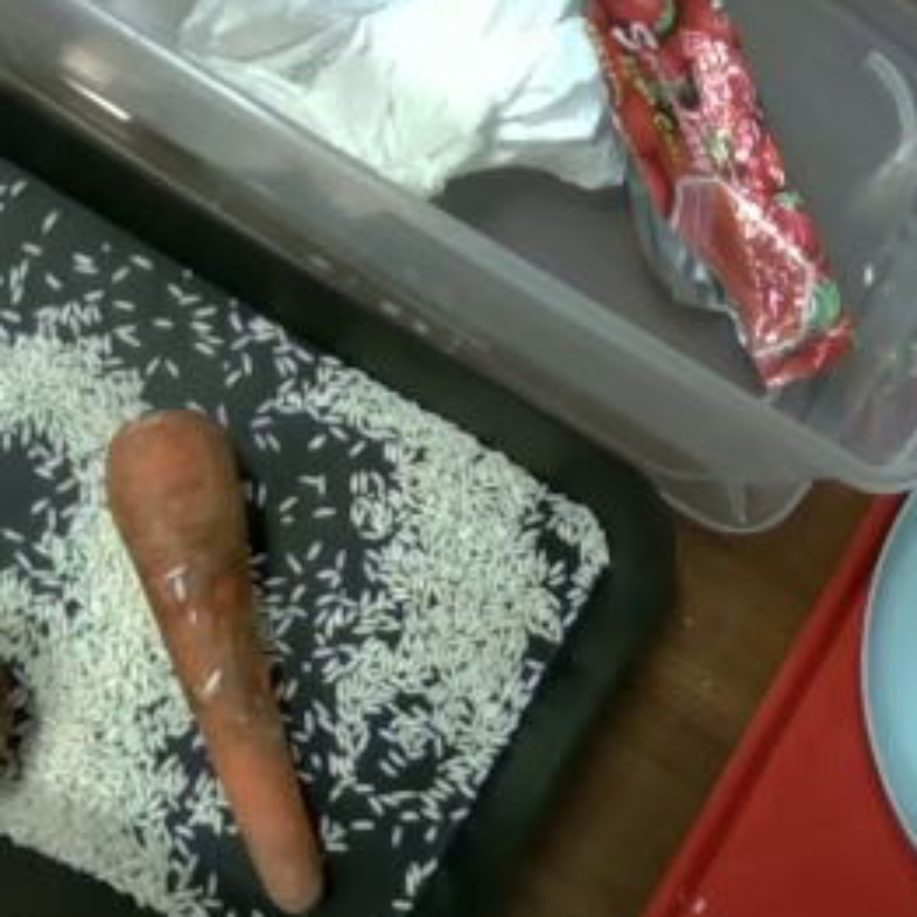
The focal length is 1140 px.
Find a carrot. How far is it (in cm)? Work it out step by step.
Pixel: (173, 477)
Edges: (156, 414), (256, 869)
Size in pixels = sqrt((256 - 156)^2 + (869 - 414)^2) = 466 px
Actual size ≈ 13.0 cm
Distance from the camera = focal length * actual size / size in pixels = 1140 * 13.0 / 466 = 31.8 cm
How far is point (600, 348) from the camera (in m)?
0.270
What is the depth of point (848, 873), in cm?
35.2
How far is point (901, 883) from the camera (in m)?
0.354
